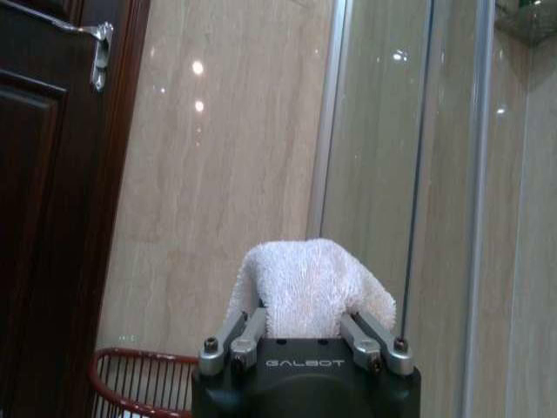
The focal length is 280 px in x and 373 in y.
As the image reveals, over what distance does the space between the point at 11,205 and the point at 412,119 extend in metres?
0.951

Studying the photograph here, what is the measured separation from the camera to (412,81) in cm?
51.8

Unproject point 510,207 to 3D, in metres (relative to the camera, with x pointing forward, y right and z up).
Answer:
(1.068, 0.892, 0.008)

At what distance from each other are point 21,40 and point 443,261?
1046 mm

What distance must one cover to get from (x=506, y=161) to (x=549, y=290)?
37.7cm

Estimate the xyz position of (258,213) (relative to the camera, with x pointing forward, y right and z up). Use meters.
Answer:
(0.780, -0.062, -0.006)

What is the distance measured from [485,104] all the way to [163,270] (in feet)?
2.323

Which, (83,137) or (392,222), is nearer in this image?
(392,222)

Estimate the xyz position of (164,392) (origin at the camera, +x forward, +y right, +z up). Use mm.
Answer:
(677, -286, -335)

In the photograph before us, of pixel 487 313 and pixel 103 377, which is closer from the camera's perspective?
pixel 103 377

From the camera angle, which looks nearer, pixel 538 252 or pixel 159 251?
pixel 159 251

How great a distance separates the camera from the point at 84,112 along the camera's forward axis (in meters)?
0.749

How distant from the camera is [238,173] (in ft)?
2.521

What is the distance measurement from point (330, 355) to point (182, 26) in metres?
0.795

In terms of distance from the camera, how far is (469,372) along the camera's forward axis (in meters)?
0.368

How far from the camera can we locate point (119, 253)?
0.674 metres

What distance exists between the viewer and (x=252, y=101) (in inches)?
31.10

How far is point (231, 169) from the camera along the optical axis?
764 mm

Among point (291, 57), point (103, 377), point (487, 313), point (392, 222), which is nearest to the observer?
point (392, 222)

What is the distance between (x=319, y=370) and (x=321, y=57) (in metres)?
0.850

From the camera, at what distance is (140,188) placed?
0.695m

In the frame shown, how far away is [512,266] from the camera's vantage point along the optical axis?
105.8 centimetres

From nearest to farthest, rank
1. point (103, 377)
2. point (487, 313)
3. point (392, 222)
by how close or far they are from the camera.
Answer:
point (392, 222) < point (103, 377) < point (487, 313)
